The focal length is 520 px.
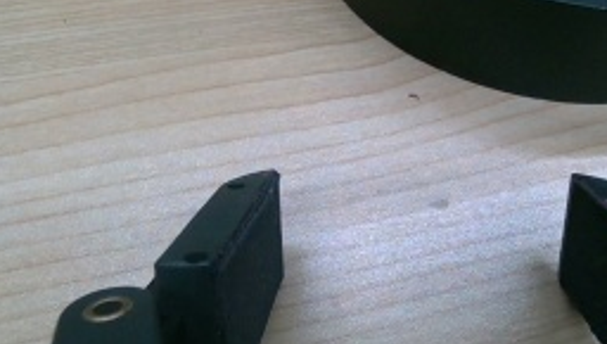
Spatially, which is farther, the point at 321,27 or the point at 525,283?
the point at 321,27

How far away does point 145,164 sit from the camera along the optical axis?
0.410 ft

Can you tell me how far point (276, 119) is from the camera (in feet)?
0.420

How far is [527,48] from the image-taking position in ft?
0.364

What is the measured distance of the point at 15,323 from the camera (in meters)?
0.108

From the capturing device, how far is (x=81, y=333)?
0.203 ft

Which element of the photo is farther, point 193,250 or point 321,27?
point 321,27

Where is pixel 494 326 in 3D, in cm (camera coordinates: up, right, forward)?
(-3.0, 3.8, 9.6)

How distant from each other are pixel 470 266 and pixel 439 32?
5.6 cm

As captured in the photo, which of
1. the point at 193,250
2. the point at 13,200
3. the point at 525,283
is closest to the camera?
the point at 193,250

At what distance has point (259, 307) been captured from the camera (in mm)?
80

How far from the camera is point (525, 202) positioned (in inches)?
4.29

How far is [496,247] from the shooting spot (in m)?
0.104

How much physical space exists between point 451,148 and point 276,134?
42 mm

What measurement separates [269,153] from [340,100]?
0.023 meters

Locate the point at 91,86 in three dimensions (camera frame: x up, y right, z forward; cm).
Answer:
(2.2, -5.3, 13.9)

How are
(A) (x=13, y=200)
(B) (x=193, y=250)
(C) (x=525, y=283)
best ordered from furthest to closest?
(A) (x=13, y=200) > (C) (x=525, y=283) > (B) (x=193, y=250)

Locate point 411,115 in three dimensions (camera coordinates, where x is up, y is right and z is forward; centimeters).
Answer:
(1.4, 2.7, 12.4)

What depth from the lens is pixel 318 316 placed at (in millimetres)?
102

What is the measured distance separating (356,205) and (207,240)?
0.049 m

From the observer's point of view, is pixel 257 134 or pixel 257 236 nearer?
pixel 257 236

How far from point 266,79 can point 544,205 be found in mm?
75

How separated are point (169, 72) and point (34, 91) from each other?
0.034m
